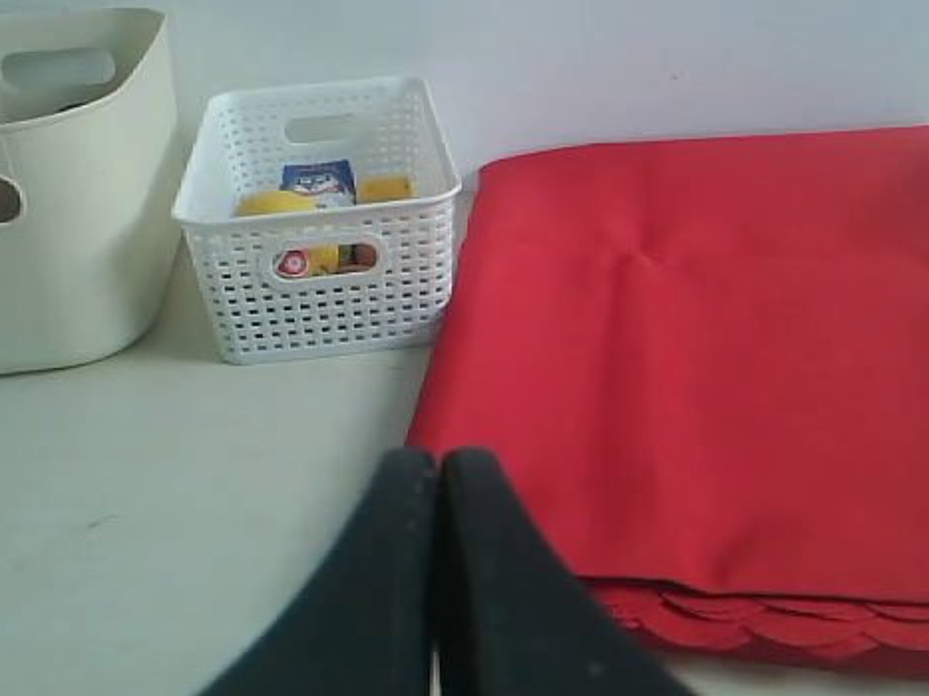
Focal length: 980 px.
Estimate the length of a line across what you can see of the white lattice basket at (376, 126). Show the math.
True size ≈ 13.1 cm
Edge pixels: (185, 232), (453, 208)
Size in the image = √((453 − 185)² + (232 − 208)²) = 269 px
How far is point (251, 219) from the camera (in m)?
0.474
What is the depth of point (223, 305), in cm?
49.9
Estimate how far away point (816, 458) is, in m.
0.420
